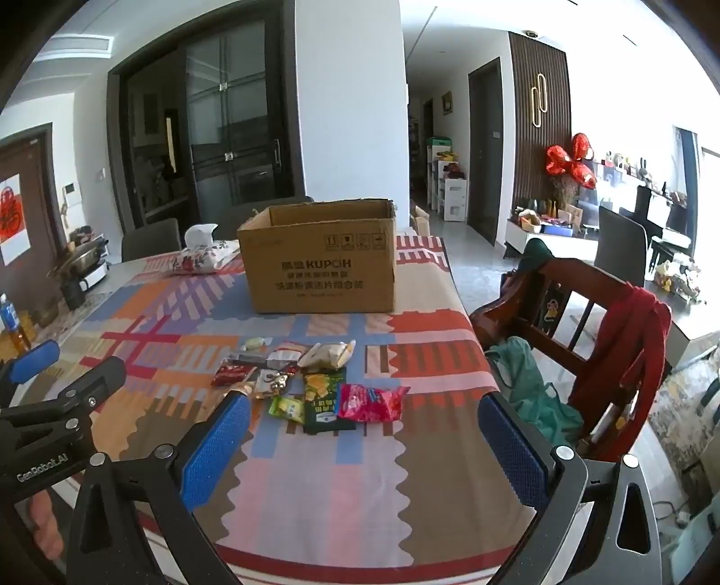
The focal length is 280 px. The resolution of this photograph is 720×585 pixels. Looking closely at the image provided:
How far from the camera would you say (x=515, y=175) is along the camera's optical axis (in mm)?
2044

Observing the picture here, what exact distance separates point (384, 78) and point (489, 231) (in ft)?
7.309

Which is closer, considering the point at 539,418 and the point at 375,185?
the point at 539,418

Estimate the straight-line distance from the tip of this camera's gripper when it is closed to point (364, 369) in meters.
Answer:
0.208

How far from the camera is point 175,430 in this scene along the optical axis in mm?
249

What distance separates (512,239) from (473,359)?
2326mm

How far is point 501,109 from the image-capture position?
6.517 ft

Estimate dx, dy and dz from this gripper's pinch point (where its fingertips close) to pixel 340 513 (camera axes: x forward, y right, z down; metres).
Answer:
(0.057, -0.020, 0.135)

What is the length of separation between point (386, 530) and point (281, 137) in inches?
69.52

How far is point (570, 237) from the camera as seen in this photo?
1.910 m

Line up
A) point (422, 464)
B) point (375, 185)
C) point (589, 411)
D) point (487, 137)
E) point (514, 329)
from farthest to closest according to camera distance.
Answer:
point (487, 137) → point (375, 185) → point (514, 329) → point (589, 411) → point (422, 464)

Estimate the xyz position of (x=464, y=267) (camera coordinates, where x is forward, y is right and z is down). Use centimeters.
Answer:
(228.7, 87.5, -36.7)

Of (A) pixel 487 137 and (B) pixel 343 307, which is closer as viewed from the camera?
(B) pixel 343 307

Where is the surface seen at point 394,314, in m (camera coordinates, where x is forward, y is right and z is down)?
(0.430, 0.047, 0.008)

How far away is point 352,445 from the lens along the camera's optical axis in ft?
0.808

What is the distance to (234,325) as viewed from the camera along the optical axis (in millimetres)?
427

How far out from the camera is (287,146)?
139.7 centimetres

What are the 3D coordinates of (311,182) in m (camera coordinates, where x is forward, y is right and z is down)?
(1.452, -0.299, -0.725)

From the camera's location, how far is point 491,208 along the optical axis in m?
2.789

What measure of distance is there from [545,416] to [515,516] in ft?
1.019

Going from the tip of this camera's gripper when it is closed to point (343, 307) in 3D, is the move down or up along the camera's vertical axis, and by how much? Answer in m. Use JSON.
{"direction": "up", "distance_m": 0.041}

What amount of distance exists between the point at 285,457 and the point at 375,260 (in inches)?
10.79

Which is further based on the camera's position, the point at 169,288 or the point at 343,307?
the point at 169,288

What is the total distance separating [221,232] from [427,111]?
4863mm

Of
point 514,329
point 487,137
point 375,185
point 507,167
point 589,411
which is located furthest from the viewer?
point 487,137

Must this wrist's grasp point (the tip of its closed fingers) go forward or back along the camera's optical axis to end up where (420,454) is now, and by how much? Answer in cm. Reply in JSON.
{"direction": "forward", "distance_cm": 10.4}

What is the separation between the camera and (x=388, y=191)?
149.2 centimetres
